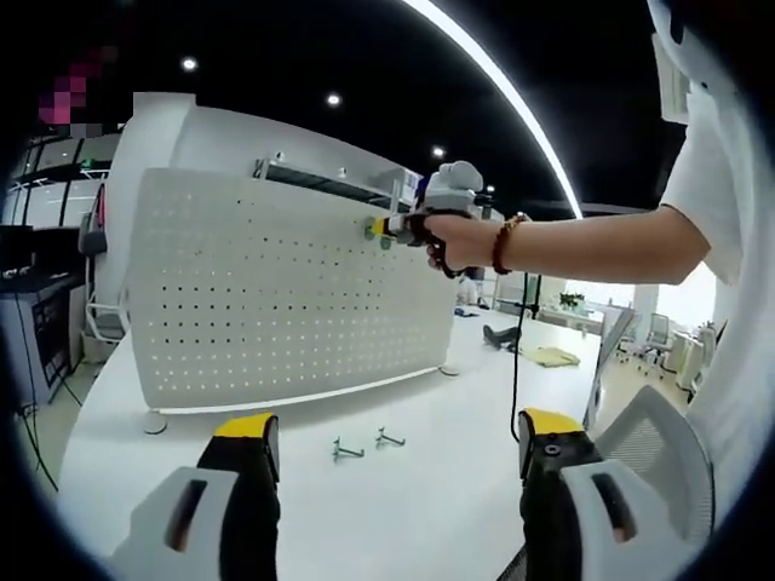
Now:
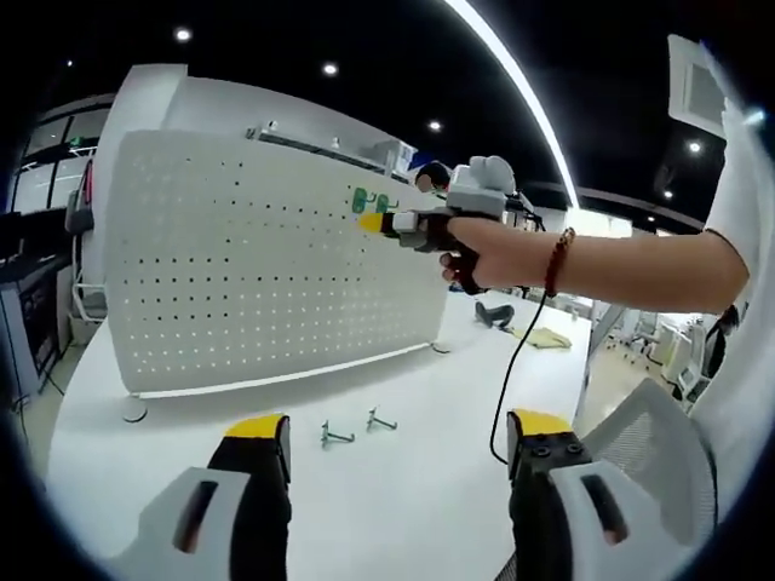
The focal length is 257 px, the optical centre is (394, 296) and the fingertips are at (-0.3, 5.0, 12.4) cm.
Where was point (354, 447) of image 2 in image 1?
[363, 461]
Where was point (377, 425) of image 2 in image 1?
[385, 442]
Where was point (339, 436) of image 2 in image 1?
[350, 451]
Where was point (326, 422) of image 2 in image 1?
[338, 438]
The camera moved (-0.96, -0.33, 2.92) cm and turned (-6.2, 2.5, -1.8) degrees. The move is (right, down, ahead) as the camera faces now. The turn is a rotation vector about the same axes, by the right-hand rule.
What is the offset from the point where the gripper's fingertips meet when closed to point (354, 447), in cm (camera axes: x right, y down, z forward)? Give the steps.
In image 1: (363, 461)
Lens distortion: too large to triangulate
Estimated depth ≈ 28.8 cm
Right of the camera ≈ -5.2 cm
Down from the camera ≈ 19.5 cm
From the fingertips = (right, down, depth) − fingertips = (-5.2, 19.5, 28.8) − (-0.3, 5.0, 12.4) = (-4.9, 14.5, 16.4) cm
Between the fingers? no
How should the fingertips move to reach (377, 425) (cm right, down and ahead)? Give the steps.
In image 1: (385, 442)
Lens distortion: too large to triangulate
Estimated depth ≈ 34.0 cm
Right of the camera ≈ -2.5 cm
Down from the camera ≈ 18.8 cm
From the fingertips = (right, down, depth) − fingertips = (-2.5, 18.8, 34.0) − (-0.3, 5.0, 12.4) = (-2.2, 13.8, 21.6) cm
Between the fingers? no
